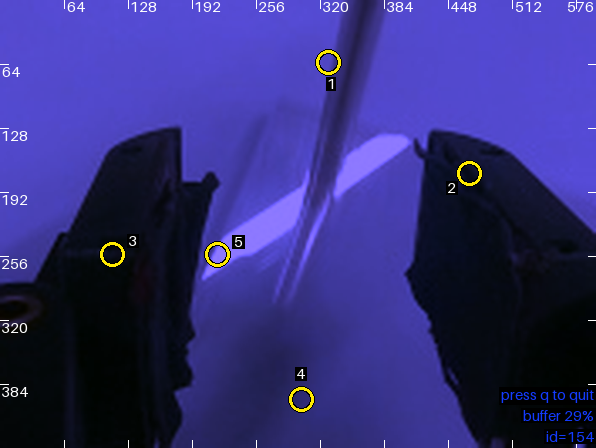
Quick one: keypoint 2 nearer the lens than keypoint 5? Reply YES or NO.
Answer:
YES
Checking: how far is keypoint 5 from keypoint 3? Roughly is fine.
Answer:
about 7 cm
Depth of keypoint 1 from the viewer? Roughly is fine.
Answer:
about 17 cm
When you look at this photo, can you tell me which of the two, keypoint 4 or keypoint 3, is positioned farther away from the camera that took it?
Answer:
keypoint 4
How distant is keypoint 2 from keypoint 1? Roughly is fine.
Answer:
about 8 cm
